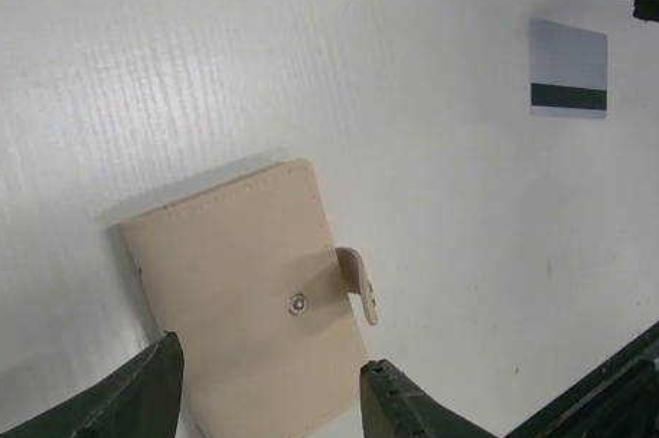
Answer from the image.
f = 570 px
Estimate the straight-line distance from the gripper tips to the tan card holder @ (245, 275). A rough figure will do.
7 cm
